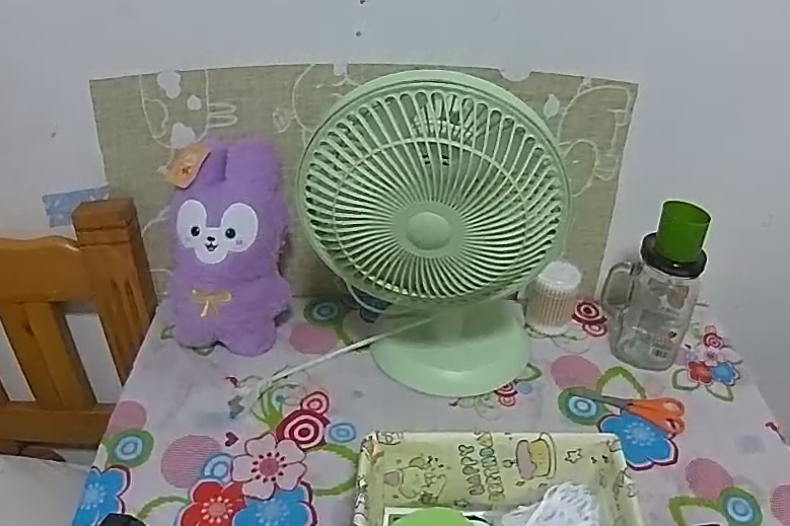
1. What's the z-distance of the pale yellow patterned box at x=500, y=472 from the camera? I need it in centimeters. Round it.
47
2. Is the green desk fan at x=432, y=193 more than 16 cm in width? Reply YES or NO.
YES
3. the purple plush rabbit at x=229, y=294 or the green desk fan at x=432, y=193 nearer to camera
green desk fan
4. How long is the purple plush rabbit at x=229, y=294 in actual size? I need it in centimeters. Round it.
22
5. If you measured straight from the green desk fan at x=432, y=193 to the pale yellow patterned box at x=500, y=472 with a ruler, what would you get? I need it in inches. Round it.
9
